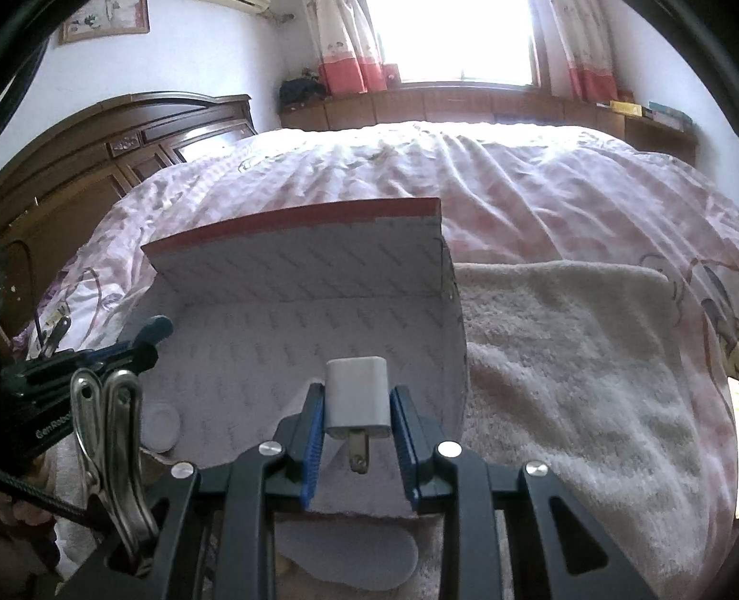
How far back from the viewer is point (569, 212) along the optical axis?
0.265 m

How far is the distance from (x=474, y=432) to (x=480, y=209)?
0.798 ft

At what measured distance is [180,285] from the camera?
0.853 feet

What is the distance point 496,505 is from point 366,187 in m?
0.387

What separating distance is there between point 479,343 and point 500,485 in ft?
0.454

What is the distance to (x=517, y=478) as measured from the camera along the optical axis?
0.065 m

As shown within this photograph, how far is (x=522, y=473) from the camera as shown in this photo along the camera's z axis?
64 mm

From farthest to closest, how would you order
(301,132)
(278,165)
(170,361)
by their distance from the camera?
1. (301,132)
2. (278,165)
3. (170,361)

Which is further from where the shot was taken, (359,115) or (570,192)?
(359,115)

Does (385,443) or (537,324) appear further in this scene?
(537,324)

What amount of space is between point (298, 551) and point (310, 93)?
8.459 feet

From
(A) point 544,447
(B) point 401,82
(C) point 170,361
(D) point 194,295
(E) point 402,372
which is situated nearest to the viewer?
(A) point 544,447

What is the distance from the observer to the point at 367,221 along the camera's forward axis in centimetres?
18.5

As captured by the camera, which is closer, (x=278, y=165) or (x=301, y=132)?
(x=278, y=165)

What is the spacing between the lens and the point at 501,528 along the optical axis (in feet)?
0.342

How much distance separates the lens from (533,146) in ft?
1.372

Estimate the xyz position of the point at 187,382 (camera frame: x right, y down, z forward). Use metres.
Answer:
(-0.159, 0.070, 0.213)

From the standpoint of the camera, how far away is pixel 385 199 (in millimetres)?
171

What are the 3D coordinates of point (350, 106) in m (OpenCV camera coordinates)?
(-0.127, -1.519, 1.920)

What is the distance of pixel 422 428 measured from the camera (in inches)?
3.50

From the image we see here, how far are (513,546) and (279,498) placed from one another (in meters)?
0.066

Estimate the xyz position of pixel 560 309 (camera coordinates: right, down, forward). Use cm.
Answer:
(15.3, 0.5, 19.8)

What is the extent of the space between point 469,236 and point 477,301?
0.094 meters
